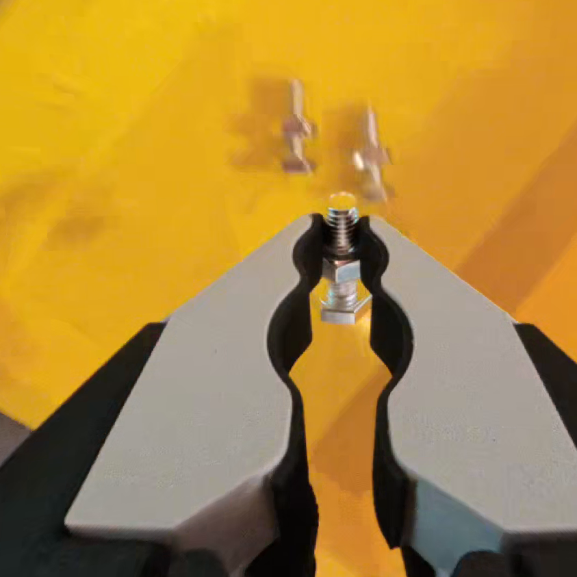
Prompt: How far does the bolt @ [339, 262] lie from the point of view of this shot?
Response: roughly 5.3 in

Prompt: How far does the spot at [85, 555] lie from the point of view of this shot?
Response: roughly 2.6 in

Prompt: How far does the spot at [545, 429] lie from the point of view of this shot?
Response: roughly 2.9 in

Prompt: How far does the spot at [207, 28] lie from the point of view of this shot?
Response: roughly 8.5 in

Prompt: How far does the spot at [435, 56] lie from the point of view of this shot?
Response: roughly 8.7 in

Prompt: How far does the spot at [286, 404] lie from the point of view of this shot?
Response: roughly 3.2 in

